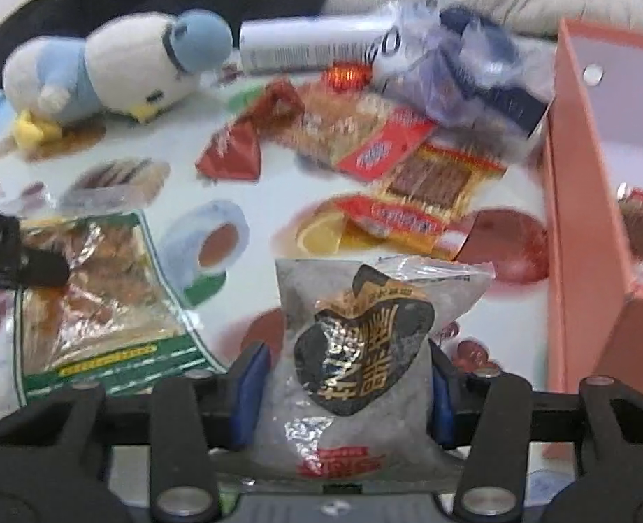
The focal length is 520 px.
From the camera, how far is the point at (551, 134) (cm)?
Its depth is about 39.4 centimeters.
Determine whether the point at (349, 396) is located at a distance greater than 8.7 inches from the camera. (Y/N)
N
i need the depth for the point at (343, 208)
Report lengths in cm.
38.7 centimeters.
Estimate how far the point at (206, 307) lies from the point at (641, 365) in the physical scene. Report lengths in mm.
Close to 251 millimeters.
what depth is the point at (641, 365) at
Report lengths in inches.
The point at (641, 365) sits about 6.7 inches away.
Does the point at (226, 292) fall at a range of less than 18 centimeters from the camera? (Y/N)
N
